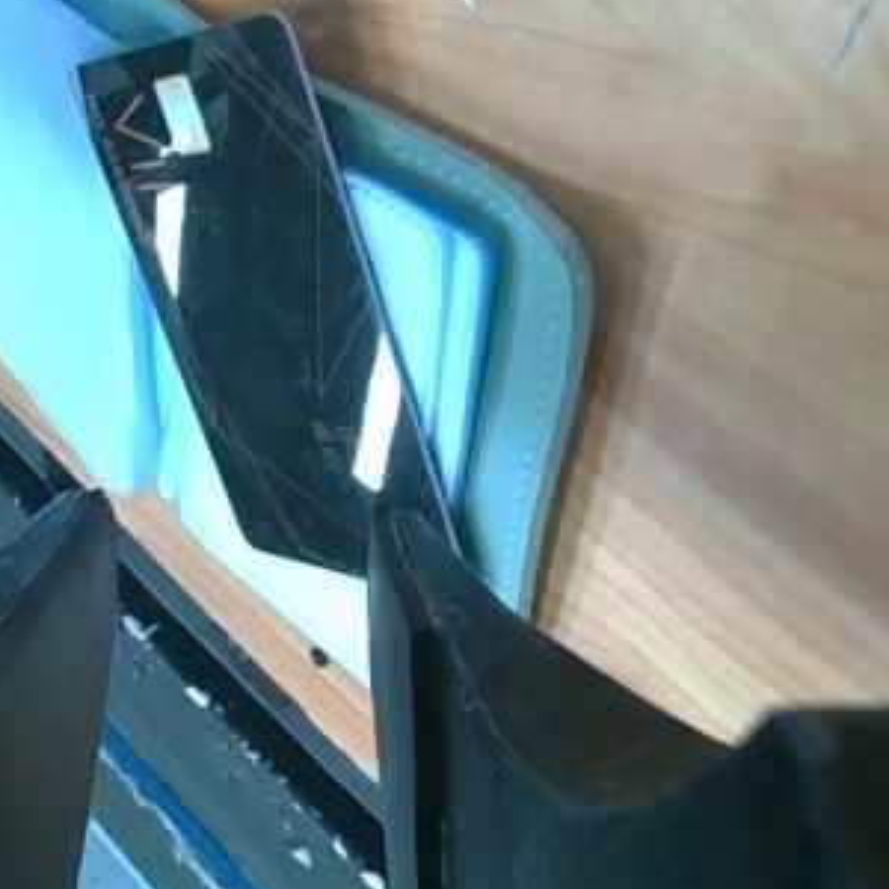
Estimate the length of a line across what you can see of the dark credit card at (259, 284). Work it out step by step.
Physical span ≈ 8.4 cm
Endpoints: (178, 40), (356, 574)
Span in the image = √((356 − 178)² + (574 − 40)²) = 563 px
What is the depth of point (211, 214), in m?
0.181
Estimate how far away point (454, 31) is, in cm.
14.8
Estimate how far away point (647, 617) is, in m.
0.167
